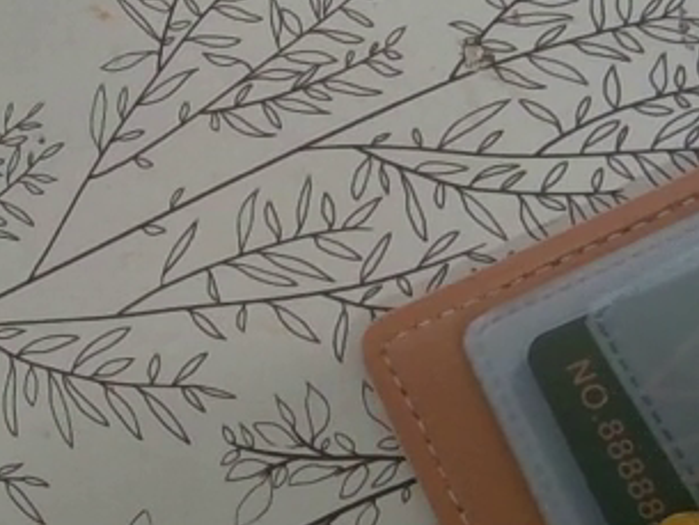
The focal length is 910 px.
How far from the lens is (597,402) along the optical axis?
10.5 centimetres

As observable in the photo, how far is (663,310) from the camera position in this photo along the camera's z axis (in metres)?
0.11

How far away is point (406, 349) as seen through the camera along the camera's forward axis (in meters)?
0.11

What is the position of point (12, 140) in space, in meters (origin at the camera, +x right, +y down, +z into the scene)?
(-0.048, -0.017, 0.123)

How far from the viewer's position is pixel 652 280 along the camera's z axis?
0.11 m

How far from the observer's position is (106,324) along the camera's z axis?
119mm

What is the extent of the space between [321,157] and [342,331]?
0.90 inches

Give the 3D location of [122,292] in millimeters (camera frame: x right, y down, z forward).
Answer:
(-31, 4, 120)

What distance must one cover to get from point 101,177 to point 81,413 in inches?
1.28

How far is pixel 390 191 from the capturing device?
118 mm

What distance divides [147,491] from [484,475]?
43 millimetres

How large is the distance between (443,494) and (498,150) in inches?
1.68

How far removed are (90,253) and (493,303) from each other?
0.05 metres

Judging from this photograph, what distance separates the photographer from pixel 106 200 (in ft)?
0.40

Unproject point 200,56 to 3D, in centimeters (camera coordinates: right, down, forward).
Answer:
(-2.0, -2.8, 12.2)

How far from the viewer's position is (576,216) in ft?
0.38

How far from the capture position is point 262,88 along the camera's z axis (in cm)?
12.1
